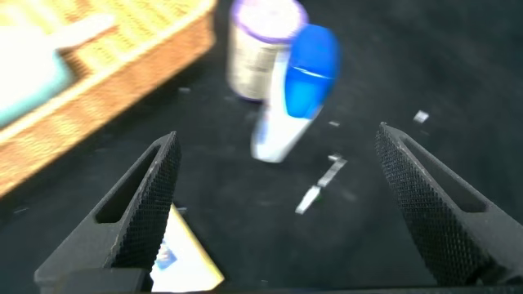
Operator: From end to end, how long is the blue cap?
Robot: About 6.1 cm.
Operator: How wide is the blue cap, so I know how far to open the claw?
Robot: About 3.0 cm.
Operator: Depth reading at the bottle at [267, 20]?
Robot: About 23.3 cm.
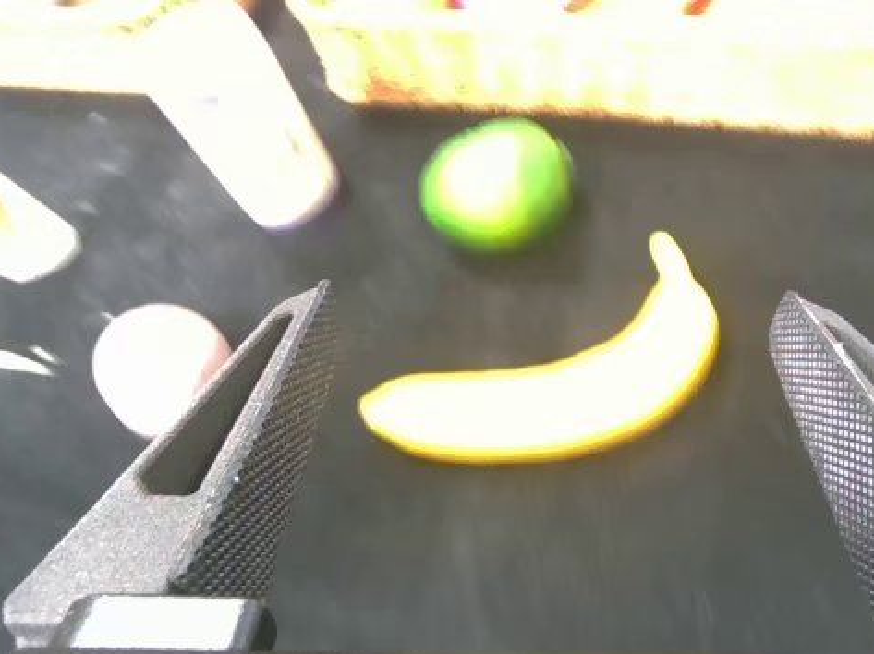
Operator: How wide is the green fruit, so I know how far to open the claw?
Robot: About 8.2 cm.
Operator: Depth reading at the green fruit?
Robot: About 30.5 cm.
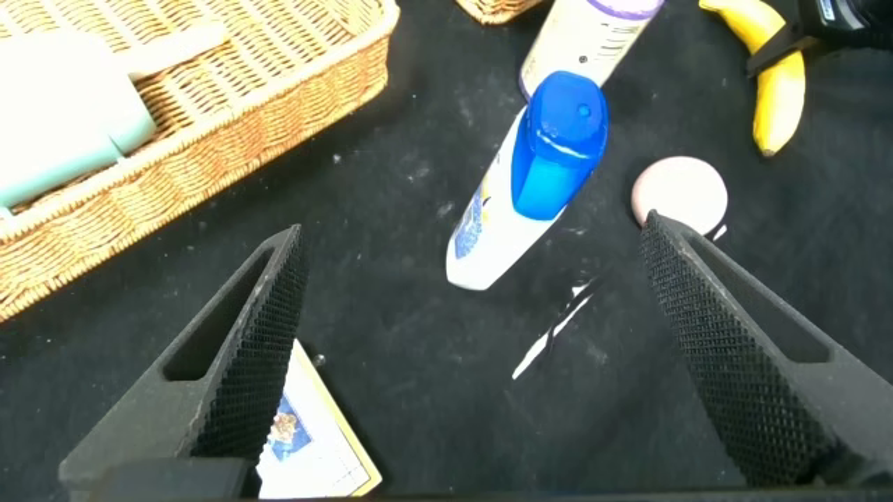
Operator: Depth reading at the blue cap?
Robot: About 17.4 cm.
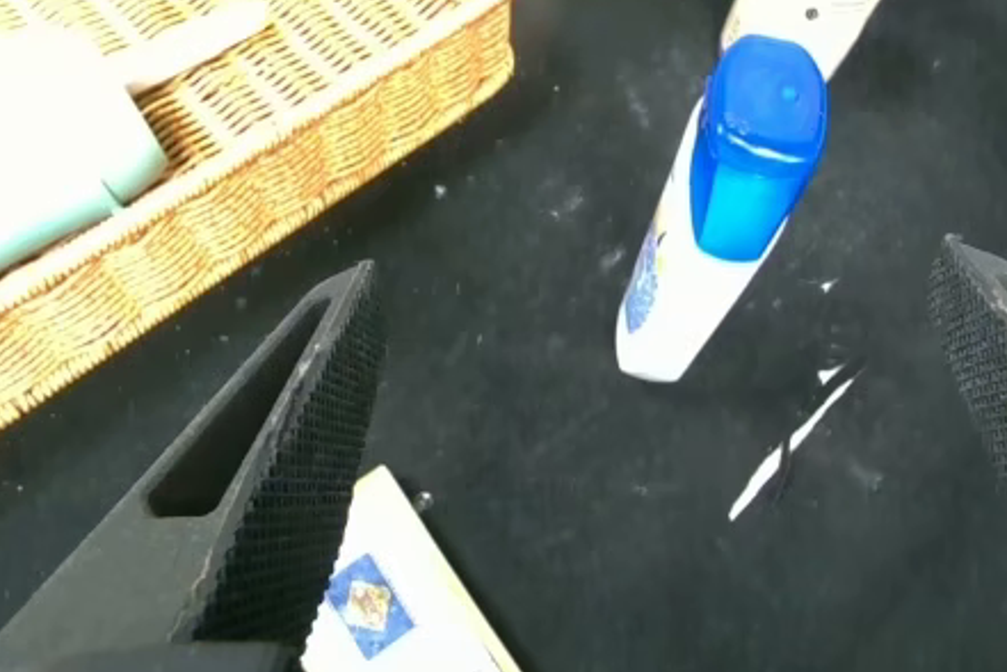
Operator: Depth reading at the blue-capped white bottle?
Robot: About 18.8 cm.
